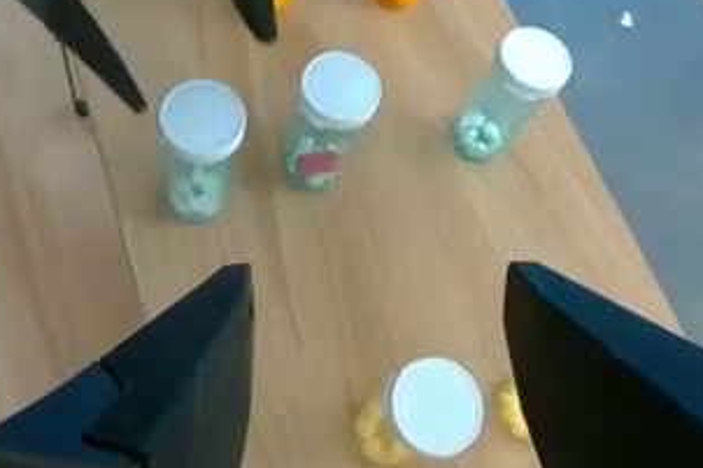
the white cap at [203, 117] width ... 2.6 centimetres
the bottle at [524, 82] z-depth ... 26.5 centimetres
the white cap at [203, 117] depth value ... 23.3 centimetres
